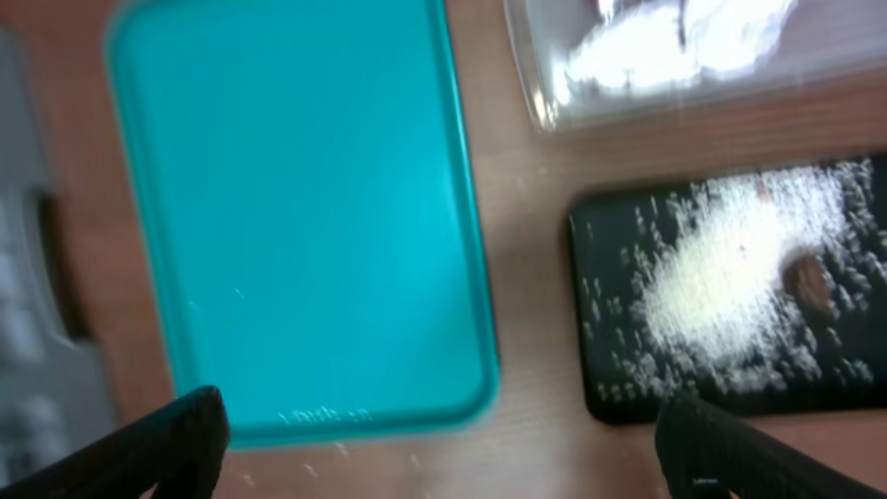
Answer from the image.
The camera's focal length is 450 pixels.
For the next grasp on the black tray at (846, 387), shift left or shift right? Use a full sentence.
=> Compared with the jaws, the black tray at (846, 387) is off to the right.
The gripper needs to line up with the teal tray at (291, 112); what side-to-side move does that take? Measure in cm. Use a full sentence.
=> Relative to the jaws, the side-to-side position of the teal tray at (291, 112) is 13.3 cm left.
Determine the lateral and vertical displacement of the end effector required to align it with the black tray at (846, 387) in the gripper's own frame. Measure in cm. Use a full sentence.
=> The in-plane displacement from the gripper axis to the black tray at (846, 387) amounts to 31.8 cm right and 17.4 cm down.
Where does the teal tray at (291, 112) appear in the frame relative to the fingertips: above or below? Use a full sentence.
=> The teal tray at (291, 112) appears above the fingertips in the frame.
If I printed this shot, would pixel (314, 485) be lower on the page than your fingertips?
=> Yes.
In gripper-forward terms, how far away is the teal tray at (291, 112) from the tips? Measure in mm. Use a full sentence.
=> Looking down the gripper's axis, the fingertips are behind the teal tray at (291, 112) by 336 mm.
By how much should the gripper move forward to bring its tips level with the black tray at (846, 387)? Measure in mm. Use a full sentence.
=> The approach depth from the fingertips to the black tray at (846, 387) is about 203 mm.
